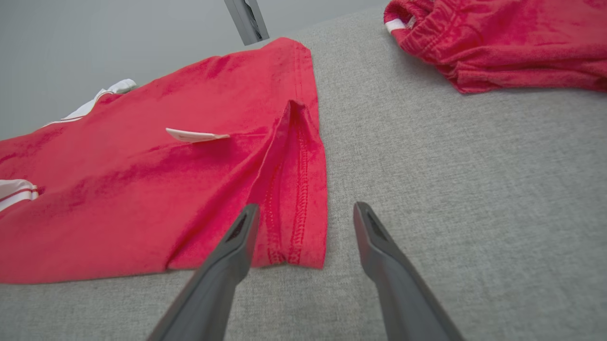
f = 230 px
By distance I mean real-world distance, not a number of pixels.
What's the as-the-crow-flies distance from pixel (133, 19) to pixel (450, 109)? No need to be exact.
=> 661mm
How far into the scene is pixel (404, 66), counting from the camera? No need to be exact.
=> 181mm
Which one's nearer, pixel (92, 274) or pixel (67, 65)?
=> pixel (92, 274)
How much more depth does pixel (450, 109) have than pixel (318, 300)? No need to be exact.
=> 40mm
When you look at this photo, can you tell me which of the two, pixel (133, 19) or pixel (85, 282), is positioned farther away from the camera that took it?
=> pixel (133, 19)
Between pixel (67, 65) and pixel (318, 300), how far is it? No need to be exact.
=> 820mm
